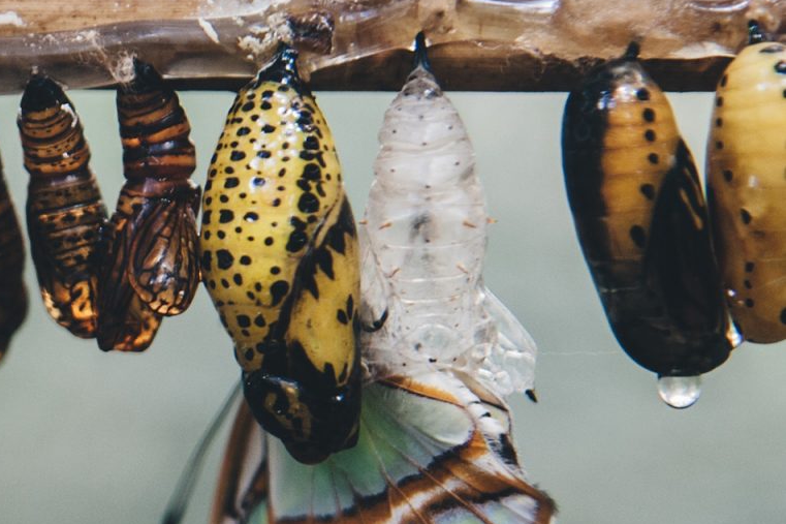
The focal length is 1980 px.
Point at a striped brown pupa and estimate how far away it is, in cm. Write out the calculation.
Pixel: (643, 224)
Endpoints: (599, 67), (688, 401)
Apparent size = √((688 - 599)² + (401 - 67)²) = 346 px
Actual size ≈ 2.8 cm
Depth = focal length × actual size / apparent size = 1980 × 2.8 / 346 = 16.0 cm
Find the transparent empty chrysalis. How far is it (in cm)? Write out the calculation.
Pixel: (435, 252)
Endpoints: (406, 79), (454, 369)
Apparent size = √((454 - 406)² + (369 - 79)²) = 294 px
Actual size ≈ 2.4 cm
Depth = focal length × actual size / apparent size = 1980 × 2.4 / 294 = 16.2 cm
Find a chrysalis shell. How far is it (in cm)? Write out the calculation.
Pixel: (285, 263)
Endpoints: (265, 69), (310, 460)
Apparent size = √((310 - 265)² + (460 - 69)²) = 394 px
Actual size ≈ 3.1 cm
Depth = focal length × actual size / apparent size = 1980 × 3.1 / 394 = 15.6 cm
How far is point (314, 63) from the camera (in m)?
0.16
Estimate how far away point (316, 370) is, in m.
0.16
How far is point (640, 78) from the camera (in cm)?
15.8
